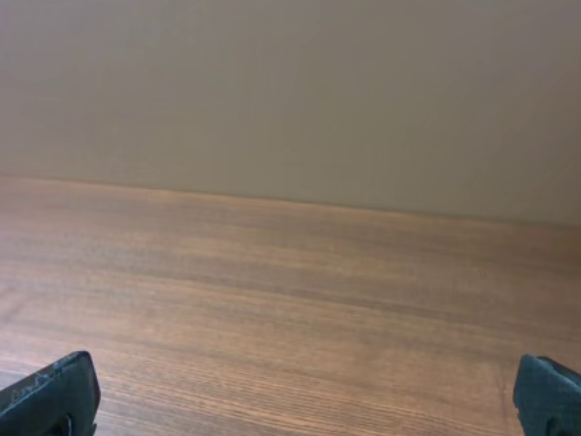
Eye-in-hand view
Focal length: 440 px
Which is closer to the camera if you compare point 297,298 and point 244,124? point 297,298
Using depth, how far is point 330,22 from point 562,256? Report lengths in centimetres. It's about 38.9 centimeters.
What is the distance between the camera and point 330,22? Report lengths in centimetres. Looks like 51.5 centimeters.
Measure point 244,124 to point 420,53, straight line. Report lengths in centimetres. Around 25.0 centimeters.
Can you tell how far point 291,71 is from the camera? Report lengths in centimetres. The depth is 55.7 centimeters.
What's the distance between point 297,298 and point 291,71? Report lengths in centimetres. I'd say 29.3 centimeters.
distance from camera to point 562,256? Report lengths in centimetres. Roughly 48.9 centimeters.
